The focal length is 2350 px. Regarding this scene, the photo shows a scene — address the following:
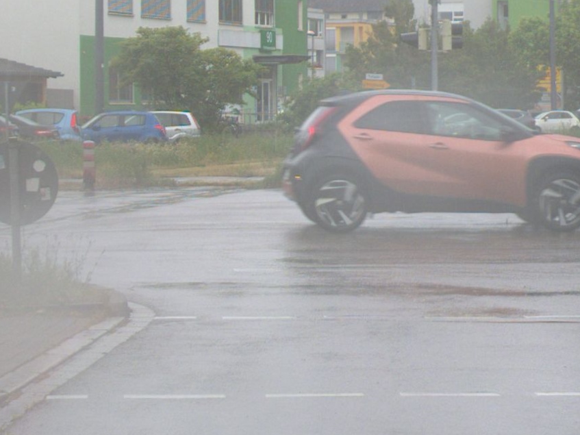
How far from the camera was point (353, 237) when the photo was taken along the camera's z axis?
24519mm

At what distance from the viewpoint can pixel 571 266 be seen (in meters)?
20.7

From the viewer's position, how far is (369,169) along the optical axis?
992 inches

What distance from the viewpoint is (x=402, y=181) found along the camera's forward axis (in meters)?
25.2

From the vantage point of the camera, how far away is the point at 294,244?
23.6 meters

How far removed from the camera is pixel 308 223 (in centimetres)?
2507

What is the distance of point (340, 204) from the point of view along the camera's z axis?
2519 centimetres

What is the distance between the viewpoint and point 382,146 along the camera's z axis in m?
25.2

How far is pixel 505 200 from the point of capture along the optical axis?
25.5 meters

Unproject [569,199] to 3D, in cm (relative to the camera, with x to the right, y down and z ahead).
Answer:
(302, -20, 2534)

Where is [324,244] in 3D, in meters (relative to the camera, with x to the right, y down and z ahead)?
(0.35, 0.27, 23.63)
